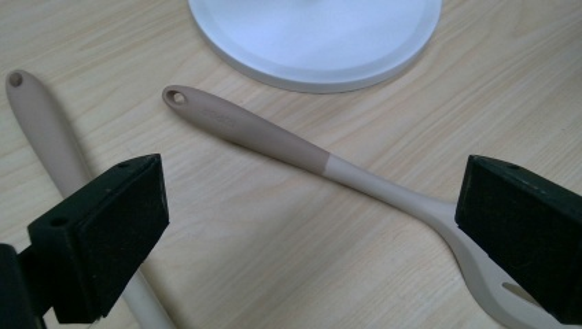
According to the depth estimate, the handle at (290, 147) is 18.7 centimeters from the camera.
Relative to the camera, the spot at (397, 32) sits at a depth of 22.8 centimeters.
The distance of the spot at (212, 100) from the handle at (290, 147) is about 5.9 centimeters.
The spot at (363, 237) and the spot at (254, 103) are 11.7 centimeters apart.
